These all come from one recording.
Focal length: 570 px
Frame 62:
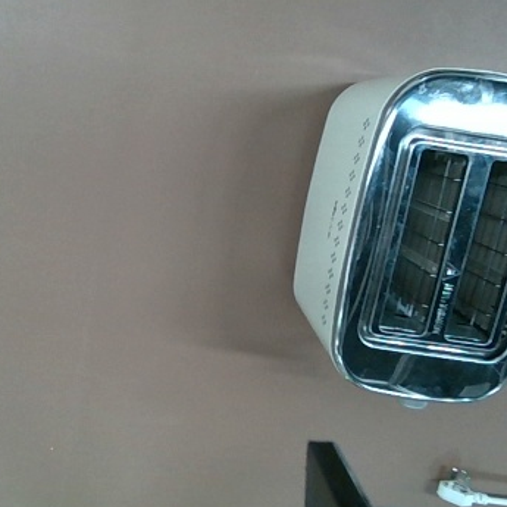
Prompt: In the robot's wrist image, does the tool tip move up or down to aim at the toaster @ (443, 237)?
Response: Up

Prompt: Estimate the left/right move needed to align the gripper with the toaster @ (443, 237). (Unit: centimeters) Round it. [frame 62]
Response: Right by 21 centimetres

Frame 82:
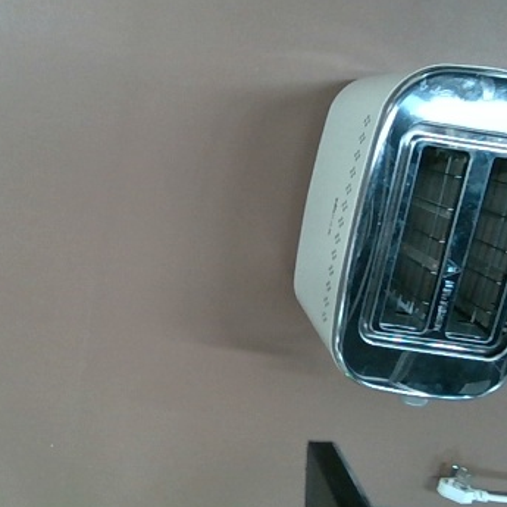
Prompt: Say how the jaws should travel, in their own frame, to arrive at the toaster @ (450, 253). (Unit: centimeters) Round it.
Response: Right by 21 centimetres, then up by 2 centimetres, then forward by 26 centimetres

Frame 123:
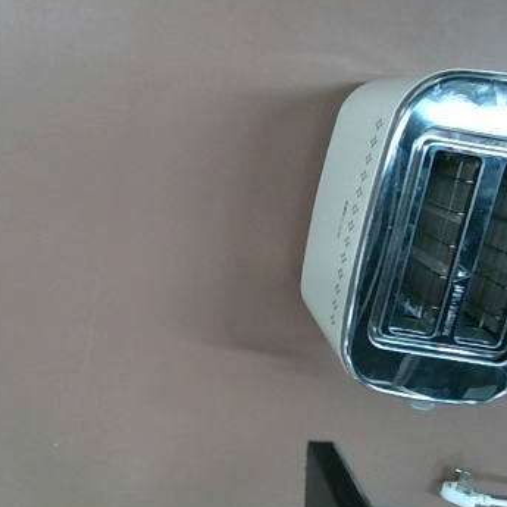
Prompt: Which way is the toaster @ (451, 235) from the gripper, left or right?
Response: Right

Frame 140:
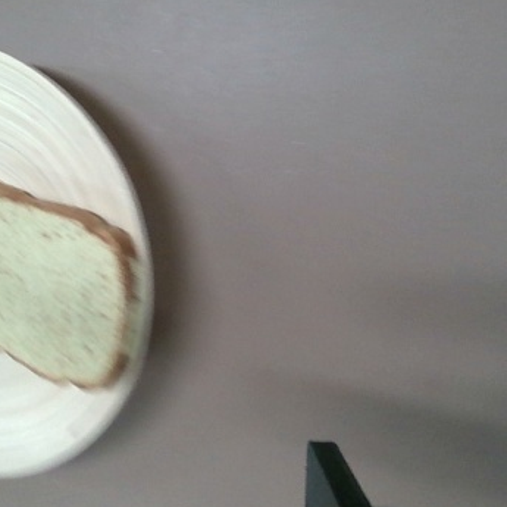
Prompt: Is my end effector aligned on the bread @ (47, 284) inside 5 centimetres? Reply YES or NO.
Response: NO

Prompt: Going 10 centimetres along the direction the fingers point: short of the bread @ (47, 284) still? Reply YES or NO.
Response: YES

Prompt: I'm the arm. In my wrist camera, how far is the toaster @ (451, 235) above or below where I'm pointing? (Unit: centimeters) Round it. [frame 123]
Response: Up by 4 centimetres

